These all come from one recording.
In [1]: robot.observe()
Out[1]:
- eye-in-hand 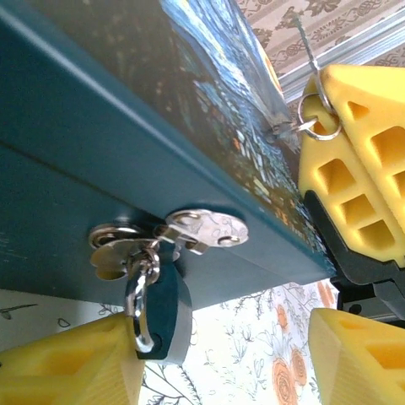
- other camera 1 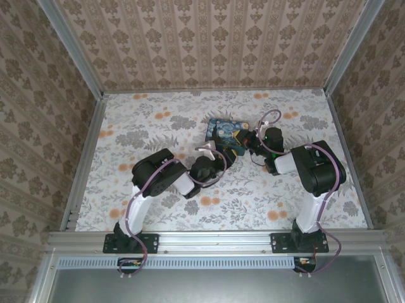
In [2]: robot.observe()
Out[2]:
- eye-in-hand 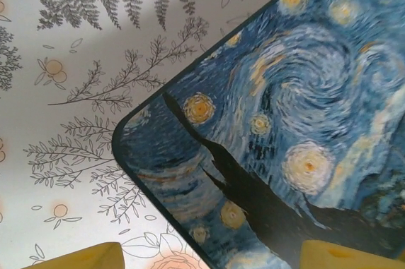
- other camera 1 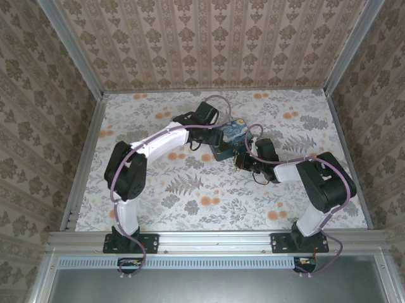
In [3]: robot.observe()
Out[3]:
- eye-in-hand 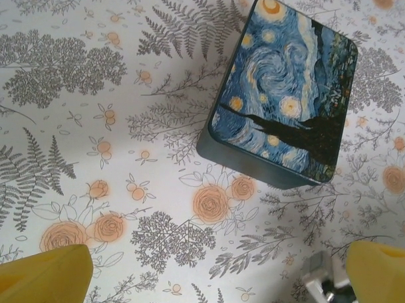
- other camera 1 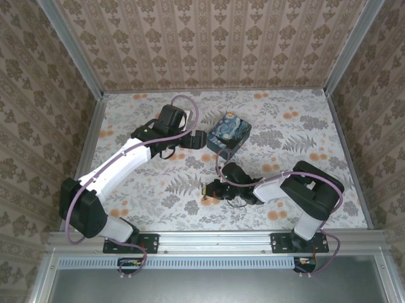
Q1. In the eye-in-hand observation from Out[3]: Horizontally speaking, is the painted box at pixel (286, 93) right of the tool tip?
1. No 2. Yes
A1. 2

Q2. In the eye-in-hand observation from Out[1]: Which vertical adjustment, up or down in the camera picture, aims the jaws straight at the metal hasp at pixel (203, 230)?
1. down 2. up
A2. 2

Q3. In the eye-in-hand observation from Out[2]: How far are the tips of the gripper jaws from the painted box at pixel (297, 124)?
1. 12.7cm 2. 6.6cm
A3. 2

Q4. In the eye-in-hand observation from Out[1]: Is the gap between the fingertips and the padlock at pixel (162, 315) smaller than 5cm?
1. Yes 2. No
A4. 1

